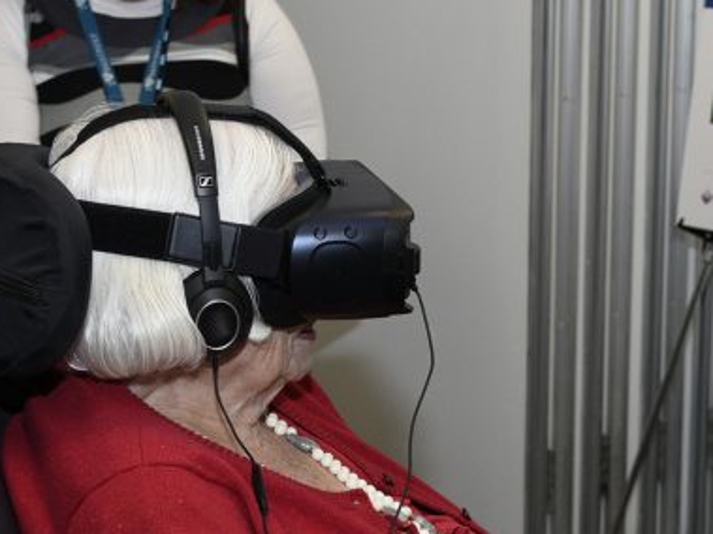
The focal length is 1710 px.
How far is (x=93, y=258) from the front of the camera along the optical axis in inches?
51.6

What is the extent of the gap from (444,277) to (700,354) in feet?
2.37

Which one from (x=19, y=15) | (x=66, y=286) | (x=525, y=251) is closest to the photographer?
(x=66, y=286)

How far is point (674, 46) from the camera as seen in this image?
3.39m

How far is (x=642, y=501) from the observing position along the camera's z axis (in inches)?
141

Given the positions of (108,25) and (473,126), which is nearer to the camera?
(108,25)

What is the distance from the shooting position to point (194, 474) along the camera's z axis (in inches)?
51.6

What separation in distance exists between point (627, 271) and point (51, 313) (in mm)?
2414

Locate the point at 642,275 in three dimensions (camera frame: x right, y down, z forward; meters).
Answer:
(0.60, 0.02, 3.57)

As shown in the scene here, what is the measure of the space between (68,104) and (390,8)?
54.1 inches

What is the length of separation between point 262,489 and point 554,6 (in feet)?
7.65

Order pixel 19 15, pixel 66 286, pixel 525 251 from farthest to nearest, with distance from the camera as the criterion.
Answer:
pixel 525 251 → pixel 19 15 → pixel 66 286

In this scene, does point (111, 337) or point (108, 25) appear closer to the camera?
point (111, 337)

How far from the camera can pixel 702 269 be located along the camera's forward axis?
341cm

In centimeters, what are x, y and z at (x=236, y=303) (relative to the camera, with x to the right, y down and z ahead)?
(-9, 3, 131)

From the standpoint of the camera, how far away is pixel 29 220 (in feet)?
4.15

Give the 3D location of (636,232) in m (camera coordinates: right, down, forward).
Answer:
(0.59, -0.07, 3.55)

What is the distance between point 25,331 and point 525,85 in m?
2.58

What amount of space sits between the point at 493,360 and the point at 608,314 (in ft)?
1.29

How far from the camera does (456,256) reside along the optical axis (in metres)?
3.92

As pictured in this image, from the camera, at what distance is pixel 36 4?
2795 millimetres

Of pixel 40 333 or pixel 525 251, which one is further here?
pixel 525 251

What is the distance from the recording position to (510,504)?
388 centimetres
